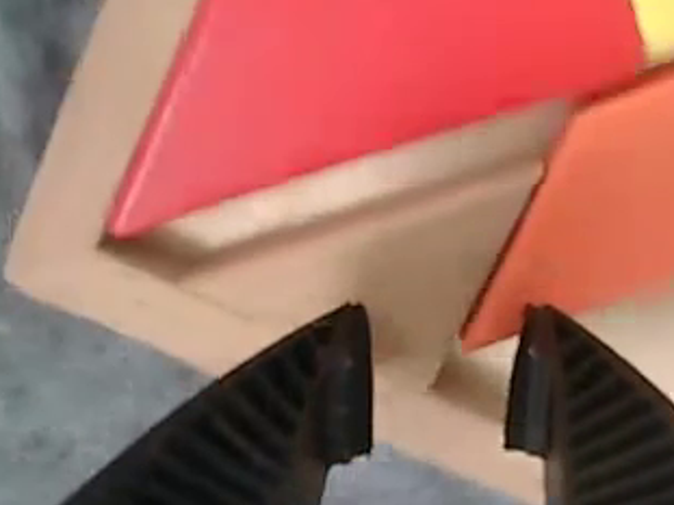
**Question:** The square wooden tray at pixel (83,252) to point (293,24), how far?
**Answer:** Approximately 4.0 cm.

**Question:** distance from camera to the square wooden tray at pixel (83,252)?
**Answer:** 12.7 cm or so.

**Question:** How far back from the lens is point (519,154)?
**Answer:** Its depth is about 12.1 cm.

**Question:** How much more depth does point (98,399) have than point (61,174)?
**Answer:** Around 2.2 cm deeper.

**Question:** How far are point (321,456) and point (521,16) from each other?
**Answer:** The distance is about 5.4 cm.

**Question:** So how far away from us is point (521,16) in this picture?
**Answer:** Roughly 10.8 cm.

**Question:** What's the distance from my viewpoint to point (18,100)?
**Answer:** Approximately 12.8 cm.

